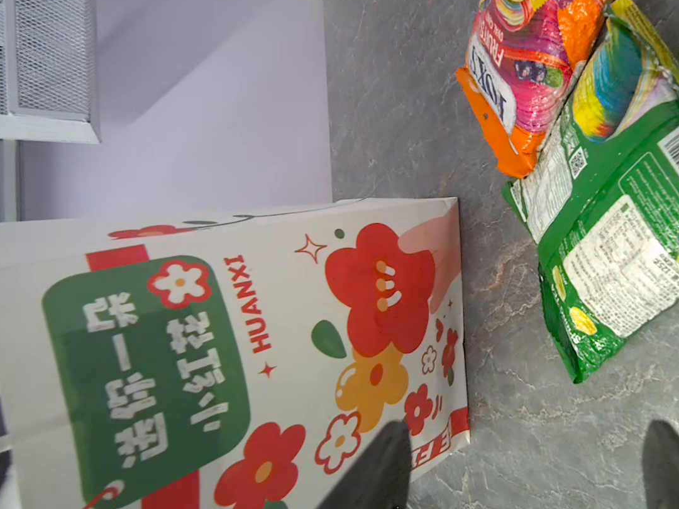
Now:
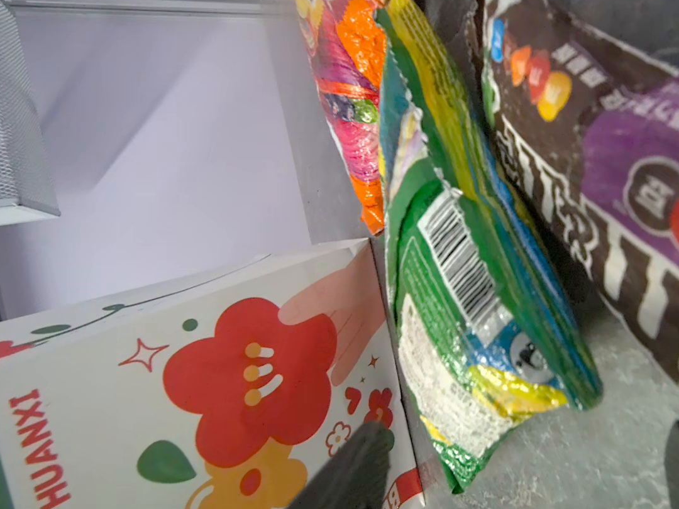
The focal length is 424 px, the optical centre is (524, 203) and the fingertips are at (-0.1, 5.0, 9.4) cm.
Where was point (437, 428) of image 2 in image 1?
[593, 314]
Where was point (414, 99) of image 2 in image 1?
[660, 64]
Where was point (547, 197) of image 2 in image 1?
out of view
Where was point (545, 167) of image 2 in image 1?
out of view
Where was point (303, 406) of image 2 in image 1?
[412, 323]
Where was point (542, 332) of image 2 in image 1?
out of view
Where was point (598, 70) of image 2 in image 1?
out of view
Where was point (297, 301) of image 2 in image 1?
[410, 235]
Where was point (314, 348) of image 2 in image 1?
[421, 277]
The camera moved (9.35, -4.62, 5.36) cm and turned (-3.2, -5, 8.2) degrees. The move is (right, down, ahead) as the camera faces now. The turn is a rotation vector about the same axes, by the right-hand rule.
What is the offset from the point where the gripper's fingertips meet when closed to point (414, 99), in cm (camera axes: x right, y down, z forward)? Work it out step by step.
Same point in image 1: (660, 64)
Lens distortion: small
Without the rotation = (660, 64) rotated by (3.2, 5, -8.2) degrees = (681, 11)
Shift in x = 681 - 414 = 267 px
Pixels from centre = 681 - 524 = 157 px
Depth = (focal length * move right - pixels from centre * move ahead) / shift = (424 * 9.35 - 157 * 5.36) / 267 = (3964.4 - 841.52) / 267 = 3122.88 / 267 = 11.7 cm
Right of the camera ≈ -3.1 cm
Down from the camera ≈ -2.7 cm
Offset = (right, down, depth) - fingertips = (-3.1, -2.7, 11.7) - (-0.1, 5.0, 9.4) = (-3.0, -7.7, 2.3) cm
Between the fingers? no
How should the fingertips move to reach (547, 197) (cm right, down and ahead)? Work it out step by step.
Same point in image 1: out of view, so can't triangulate
Depth by eye ≈ 9.1 cm
Right of the camera = (x - centre x) * depth / focal length = (547 - 524) * 9.1 / 424 = 0.5 cm
Down from the camera = (y - centre y) * depth / focal length = (197 - 203) * 9.1 / 424 = -0.1 cm
Offset = (right, down, depth) - fingertips = (0.5, -0.1, 9.1) - (-0.1, 5.0, 9.4) = (0.6, -5.1, -0.3) cm
Between the fingers? no
